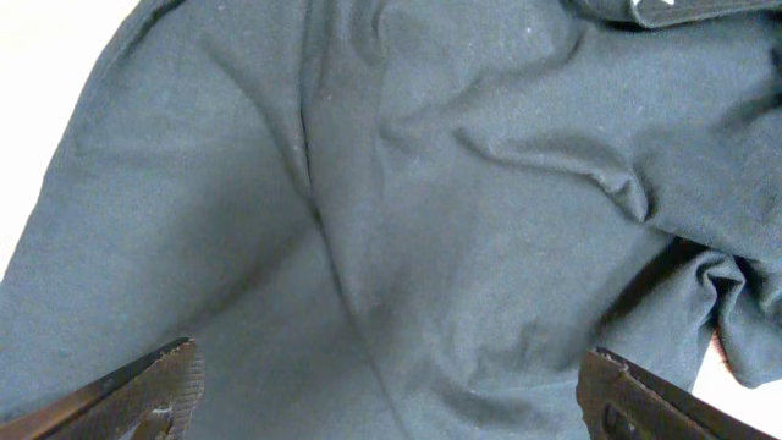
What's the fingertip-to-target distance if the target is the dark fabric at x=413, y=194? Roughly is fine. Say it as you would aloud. one hundred fifty-three millimetres
